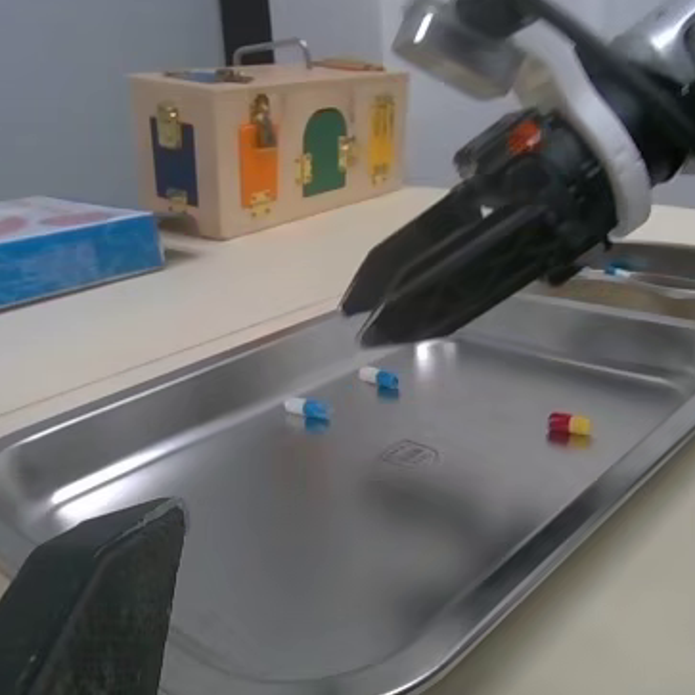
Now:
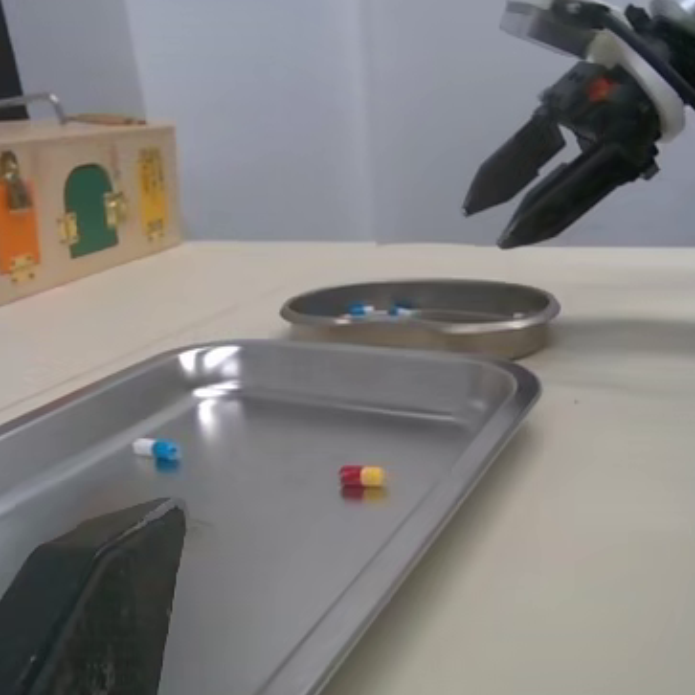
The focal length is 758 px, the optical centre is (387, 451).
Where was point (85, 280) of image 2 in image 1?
[313, 218]
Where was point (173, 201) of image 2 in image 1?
[399, 147]
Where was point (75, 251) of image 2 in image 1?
[307, 190]
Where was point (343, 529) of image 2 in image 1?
[547, 470]
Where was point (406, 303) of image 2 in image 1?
[625, 264]
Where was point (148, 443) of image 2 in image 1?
[373, 371]
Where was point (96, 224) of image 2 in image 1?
[328, 166]
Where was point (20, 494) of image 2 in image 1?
[260, 404]
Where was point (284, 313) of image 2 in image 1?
hidden
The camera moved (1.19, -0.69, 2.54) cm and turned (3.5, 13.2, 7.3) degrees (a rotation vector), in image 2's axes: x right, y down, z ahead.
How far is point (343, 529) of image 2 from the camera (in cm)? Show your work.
In image 1: (547, 470)
Lens distortion: small
With the camera's turn undone = (547, 470) rotated by (-3.5, -13.2, -7.3) degrees = (375, 507)
Parallax in x = 375 - 343 = 32 px
Pixels from centre = 375 - 387 = -12 px
Depth = (focal length × move right - pixels from centre × move ahead) / parallax = (758 × 1.19 - (-12) × 2.54) / 32 = (902.02 - (-30.48)) / 32 = 932.5 / 32 = 29.1 cm
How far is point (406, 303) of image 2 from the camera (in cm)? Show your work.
In image 1: (625, 264)
Lens distortion: small
With the camera's turn undone = (625, 264) rotated by (-3.5, -13.2, -7.3) degrees = (421, 303)
Parallax in x = 421 - 406 = 15 px
Pixels from centre = 421 - 387 = 34 px
Depth = (focal length × move right - pixels from centre × move ahead) / parallax = (758 × 1.19 - 34 × 2.54) / 15 = (902.02 - 86.36) / 15 = 815.66 / 15 = 54.4 cm
